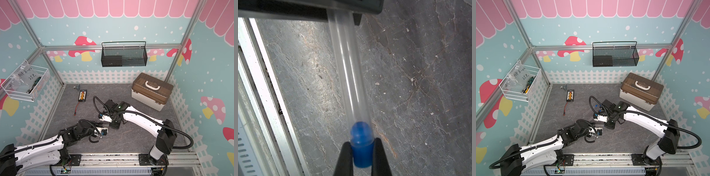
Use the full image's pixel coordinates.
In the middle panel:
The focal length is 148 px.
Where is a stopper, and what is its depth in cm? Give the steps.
Pixel: (361, 146)
Edges: (351, 144), (373, 144)
Size in the image = 373 - 351 = 22 px
True size ≈ 1.3 cm
Depth = focal length · true size / size in the image = 148 · 1.3 / 22 = 8.7 cm
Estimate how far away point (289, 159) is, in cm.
27.5
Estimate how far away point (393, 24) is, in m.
0.219
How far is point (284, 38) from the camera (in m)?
0.231
